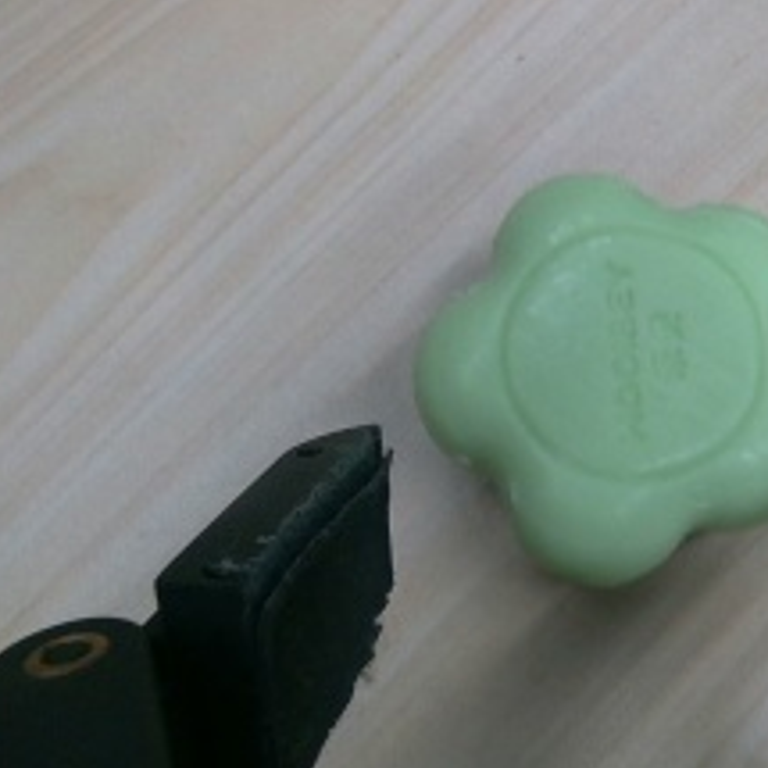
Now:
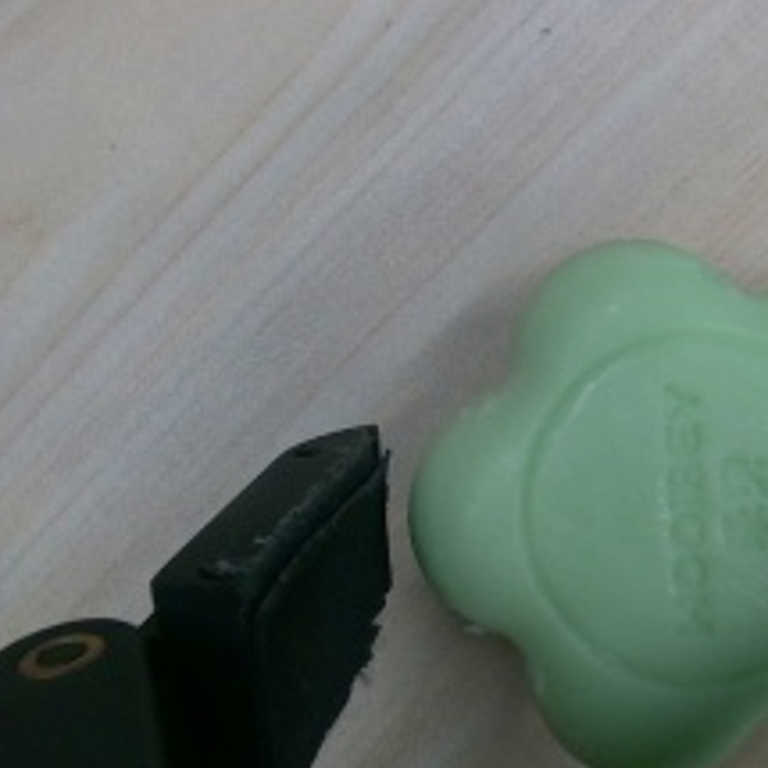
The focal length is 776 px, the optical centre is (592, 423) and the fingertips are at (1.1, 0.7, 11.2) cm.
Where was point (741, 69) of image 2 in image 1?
[672, 83]
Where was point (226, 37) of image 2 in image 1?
[274, 64]
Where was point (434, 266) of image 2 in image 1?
[433, 229]
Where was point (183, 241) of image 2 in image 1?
[234, 212]
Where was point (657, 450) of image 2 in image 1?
[601, 309]
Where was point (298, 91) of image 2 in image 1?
[328, 102]
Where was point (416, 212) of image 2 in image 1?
[419, 189]
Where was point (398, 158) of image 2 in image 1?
[406, 150]
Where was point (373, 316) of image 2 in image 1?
[384, 266]
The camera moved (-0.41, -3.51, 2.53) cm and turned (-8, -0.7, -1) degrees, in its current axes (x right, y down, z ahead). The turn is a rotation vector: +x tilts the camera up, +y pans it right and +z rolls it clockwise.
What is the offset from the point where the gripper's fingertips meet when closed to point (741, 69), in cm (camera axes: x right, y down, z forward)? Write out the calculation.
Same point in image 1: (672, 83)
Lens distortion: small
Without the rotation = (672, 83) rotated by (8, 0.7, 1) degrees = (695, -54)
Disparity in y = -54 - 69 = -123 px
Pixels from centre = -54 - 423 = -477 px
Depth = (focal length × move down - pixels from centre × move ahead) / disparity = (776 × (-3.51) - (-477) × 2.53) / (-123) = (-2723.76 - (-1206.81)) / (-123) = -1516.95 / (-123) = 12.3 cm
Right of the camera = (x - centre x) × depth / focal length = (741 - 592) × 12.3 / 776 = 2.4 cm
Down from the camera = (y - centre y) × depth / focal length = (69 - 423) × 12.3 / 776 = -5.6 cm
From the fingertips = (right, down, depth) - fingertips = (2.4, -5.6, 12.3) - (1.1, 0.7, 11.2) = (1.3, -6.3, 1.1) cm
Would the fingertips close on that exact spot? no
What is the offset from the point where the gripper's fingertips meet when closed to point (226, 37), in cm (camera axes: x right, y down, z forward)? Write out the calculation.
Same point in image 1: (274, 64)
Lens distortion: small
Without the rotation = (274, 64) rotated by (8, 0.7, 1) degrees = (268, -81)
Disparity in y = -81 - 37 = -118 px
Pixels from centre = -81 - 423 = -504 px
Depth = (focal length × move down - pixels from centre × move ahead) / disparity = (776 × (-3.51) - (-504) × 2.53) / (-118) = (-2723.76 - (-1275.12)) / (-118) = -1448.64 / (-118) = 12.3 cm
Right of the camera = (x - centre x) × depth / focal length = (226 - 592) × 12.3 / 776 = -5.8 cm
Down from the camera = (y - centre y) × depth / focal length = (37 - 423) × 12.3 / 776 = -6.1 cm
From the fingertips = (right, down, depth) - fingertips = (-5.8, -6.1, 12.3) - (1.1, 0.7, 11.2) = (-6.9, -6.8, 1.1) cm
Would the fingertips close on that exact spot? no
